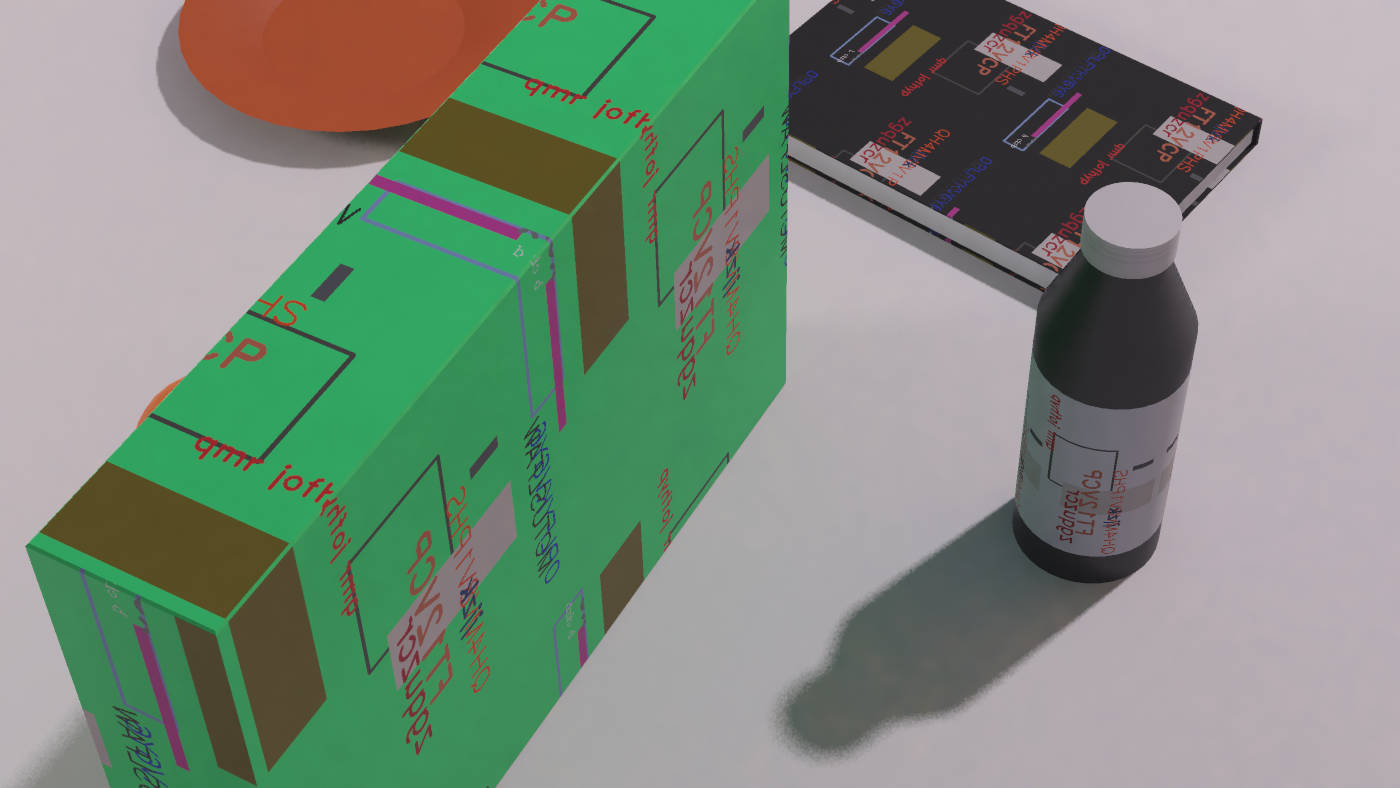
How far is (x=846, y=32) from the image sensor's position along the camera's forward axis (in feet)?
3.369

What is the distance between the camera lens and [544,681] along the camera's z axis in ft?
2.612

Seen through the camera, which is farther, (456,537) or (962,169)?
(962,169)

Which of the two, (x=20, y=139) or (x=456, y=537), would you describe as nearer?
(x=456, y=537)

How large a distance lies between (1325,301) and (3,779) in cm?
51.4

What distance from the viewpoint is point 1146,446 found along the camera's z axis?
0.794 m

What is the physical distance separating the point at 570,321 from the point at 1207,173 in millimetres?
352

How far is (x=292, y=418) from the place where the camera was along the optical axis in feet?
2.089

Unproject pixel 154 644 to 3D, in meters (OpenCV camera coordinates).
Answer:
(-0.137, 0.063, 0.611)

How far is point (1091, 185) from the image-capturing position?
96.0cm

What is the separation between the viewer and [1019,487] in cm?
84.0

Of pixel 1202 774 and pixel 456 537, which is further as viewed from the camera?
pixel 1202 774

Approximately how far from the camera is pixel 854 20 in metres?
1.032

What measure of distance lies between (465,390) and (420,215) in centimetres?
5.6

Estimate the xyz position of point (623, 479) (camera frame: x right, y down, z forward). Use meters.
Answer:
(-0.025, 0.028, 0.795)

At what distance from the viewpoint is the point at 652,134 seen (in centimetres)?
71.8

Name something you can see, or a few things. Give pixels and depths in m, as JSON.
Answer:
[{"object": "book", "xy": [995, 124], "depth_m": 0.985}]

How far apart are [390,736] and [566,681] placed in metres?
0.120
